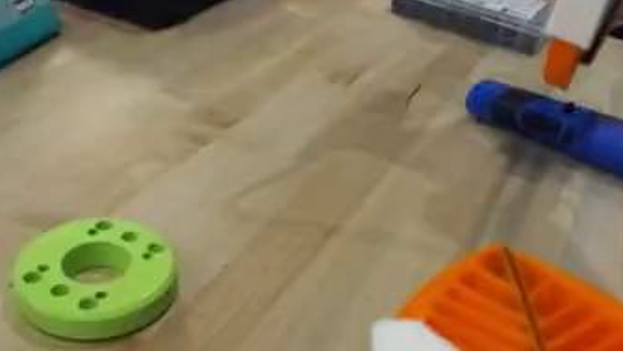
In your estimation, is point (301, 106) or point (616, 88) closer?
point (301, 106)

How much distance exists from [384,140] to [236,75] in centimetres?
16.8

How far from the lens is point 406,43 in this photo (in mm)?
783

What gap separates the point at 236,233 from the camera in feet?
1.506

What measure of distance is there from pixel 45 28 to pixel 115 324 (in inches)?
16.13

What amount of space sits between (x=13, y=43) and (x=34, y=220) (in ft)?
0.824

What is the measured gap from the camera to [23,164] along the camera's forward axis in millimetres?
501

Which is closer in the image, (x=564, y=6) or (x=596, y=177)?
(x=564, y=6)

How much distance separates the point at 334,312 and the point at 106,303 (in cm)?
13.1

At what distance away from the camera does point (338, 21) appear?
32.26 inches

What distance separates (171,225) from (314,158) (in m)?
0.144

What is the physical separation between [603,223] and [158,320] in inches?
13.60

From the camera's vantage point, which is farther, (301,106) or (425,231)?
(301,106)

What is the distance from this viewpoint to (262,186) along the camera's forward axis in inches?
20.11

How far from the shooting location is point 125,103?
0.595 m

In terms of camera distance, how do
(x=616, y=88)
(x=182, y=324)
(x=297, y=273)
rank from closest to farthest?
(x=182, y=324), (x=297, y=273), (x=616, y=88)

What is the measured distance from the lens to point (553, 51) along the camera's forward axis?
0.499 meters

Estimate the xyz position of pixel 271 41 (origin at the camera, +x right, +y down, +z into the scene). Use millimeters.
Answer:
(-42, -141, 743)

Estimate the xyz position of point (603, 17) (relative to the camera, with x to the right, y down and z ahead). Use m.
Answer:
(0.204, -0.109, 0.475)

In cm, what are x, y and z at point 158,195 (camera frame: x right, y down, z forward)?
(-10.8, 1.5, 48.5)

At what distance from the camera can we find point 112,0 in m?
0.736

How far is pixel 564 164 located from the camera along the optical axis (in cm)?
59.0

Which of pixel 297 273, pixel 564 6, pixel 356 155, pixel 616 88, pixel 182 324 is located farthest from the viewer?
pixel 616 88
